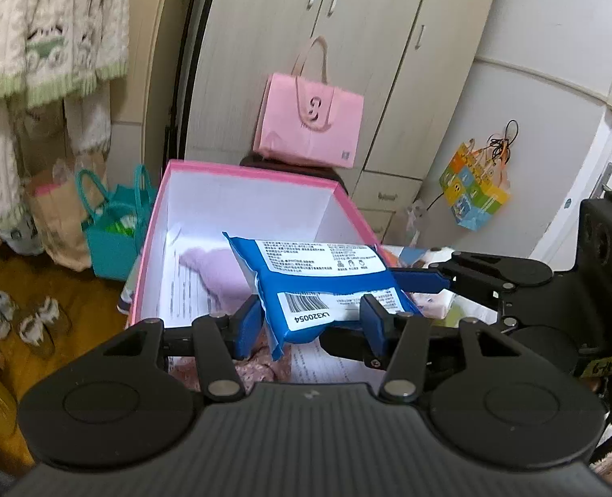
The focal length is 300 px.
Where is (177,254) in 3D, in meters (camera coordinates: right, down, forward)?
(-0.153, 0.008, 0.336)

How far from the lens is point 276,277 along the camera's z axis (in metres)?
0.17

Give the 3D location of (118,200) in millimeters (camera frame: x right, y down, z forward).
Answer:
(-654, -158, 892)

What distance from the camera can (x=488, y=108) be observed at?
3.062ft

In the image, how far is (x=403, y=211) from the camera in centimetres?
133.9

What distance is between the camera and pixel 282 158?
0.91 meters

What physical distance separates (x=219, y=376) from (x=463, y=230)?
120.2 centimetres

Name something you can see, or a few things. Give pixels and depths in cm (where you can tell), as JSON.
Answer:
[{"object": "lilac cloth", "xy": [214, 272], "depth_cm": 29.6}, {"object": "teal bag", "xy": [113, 232]}, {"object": "pink box", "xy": [242, 172], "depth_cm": 32.3}, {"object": "pink tote bag", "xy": [310, 119], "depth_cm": 87.0}]

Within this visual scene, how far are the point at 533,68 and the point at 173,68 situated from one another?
1368 mm

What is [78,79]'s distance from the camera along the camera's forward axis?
20.80 inches

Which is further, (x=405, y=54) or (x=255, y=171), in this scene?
(x=405, y=54)

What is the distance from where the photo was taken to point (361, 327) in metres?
0.15

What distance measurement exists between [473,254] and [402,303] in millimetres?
71

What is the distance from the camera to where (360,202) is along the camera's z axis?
129.5 cm

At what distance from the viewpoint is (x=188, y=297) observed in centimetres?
29.7

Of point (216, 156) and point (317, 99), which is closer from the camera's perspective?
point (317, 99)

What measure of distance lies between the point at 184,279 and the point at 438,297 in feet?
0.97

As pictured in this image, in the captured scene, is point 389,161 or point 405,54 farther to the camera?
point 389,161
